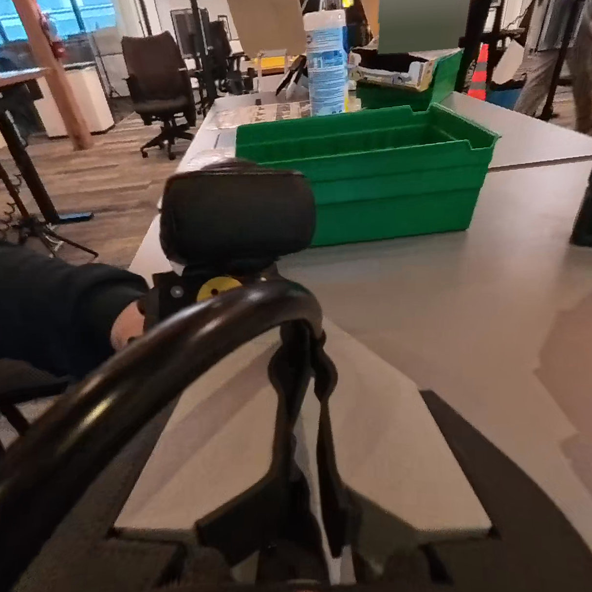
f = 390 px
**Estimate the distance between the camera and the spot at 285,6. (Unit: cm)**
about 162.3 cm

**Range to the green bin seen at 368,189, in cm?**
about 43.6 cm

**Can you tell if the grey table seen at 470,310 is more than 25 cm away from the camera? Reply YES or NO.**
YES

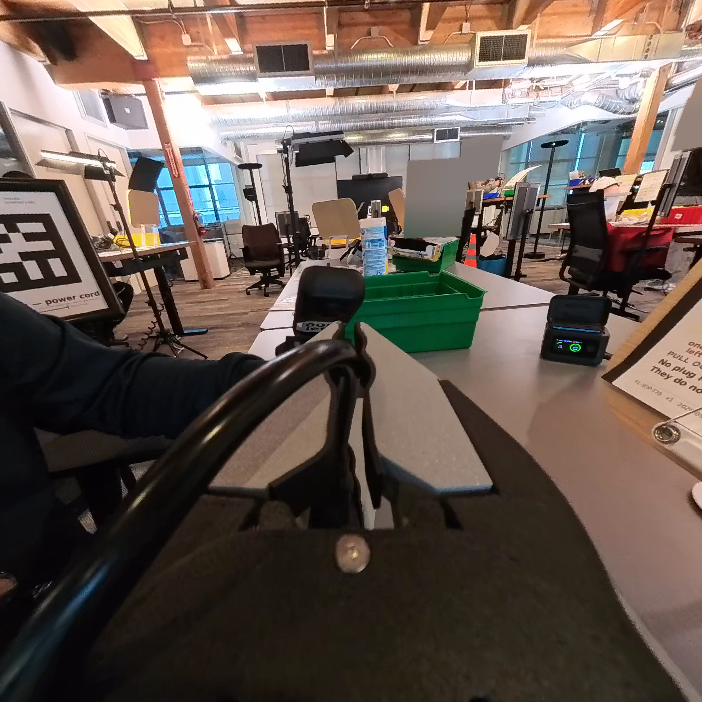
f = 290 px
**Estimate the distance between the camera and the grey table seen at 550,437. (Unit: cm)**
about 30.8 cm

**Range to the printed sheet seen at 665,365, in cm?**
about 20.3 cm

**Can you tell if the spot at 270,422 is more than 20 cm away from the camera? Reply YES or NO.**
NO

